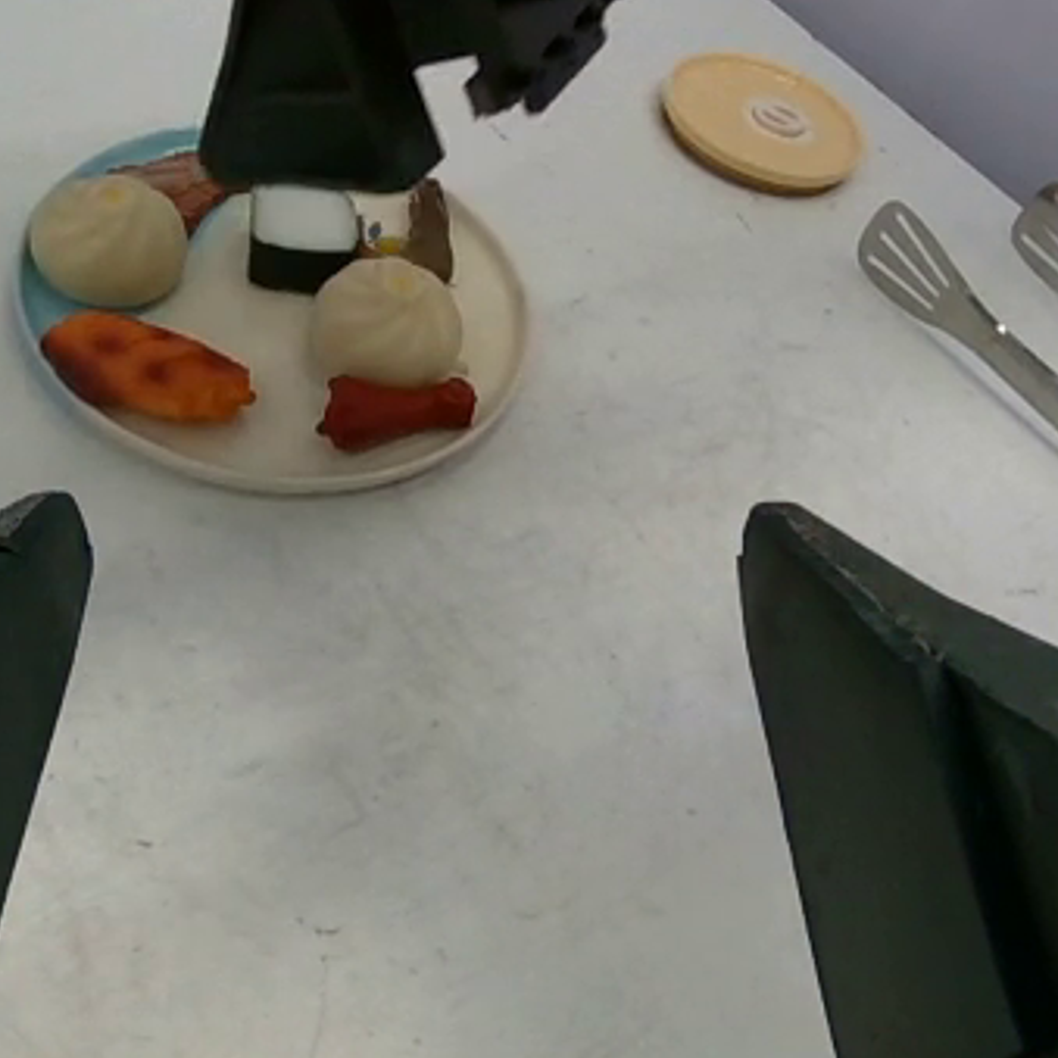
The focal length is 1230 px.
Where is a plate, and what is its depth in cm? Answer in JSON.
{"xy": [269, 447], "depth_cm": 44.9}
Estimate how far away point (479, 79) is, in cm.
28.2
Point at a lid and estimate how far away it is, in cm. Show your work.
Location: (756, 120)
Opposite edges: (666, 84), (859, 165)
Span in pixels = sqrt((859 - 666)^2 + (165 - 84)^2) = 209 px
Actual span: about 11.4 cm
Distance from the camera = focal length * actual span / span in pixels = 1230 * 11.4 / 209 = 67.1 cm
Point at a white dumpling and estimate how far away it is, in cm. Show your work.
Location: (110, 244)
Opposite edges: (29, 241), (185, 241)
Span in pixels = 185 - 29 = 156 px
Actual span: about 5.8 cm
Distance from the camera = focal length * actual span / span in pixels = 1230 * 5.8 / 156 = 45.7 cm
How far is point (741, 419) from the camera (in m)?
0.52
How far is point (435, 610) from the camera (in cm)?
42.3
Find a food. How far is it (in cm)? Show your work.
Location: (123, 363)
Opposite edges: (46, 339), (244, 406)
Span in pixels = sqrt((244 - 46)^2 + (406 - 339)^2) = 209 px
Actual span: about 7.4 cm
Distance from the camera = focal length * actual span / span in pixels = 1230 * 7.4 / 209 = 43.6 cm
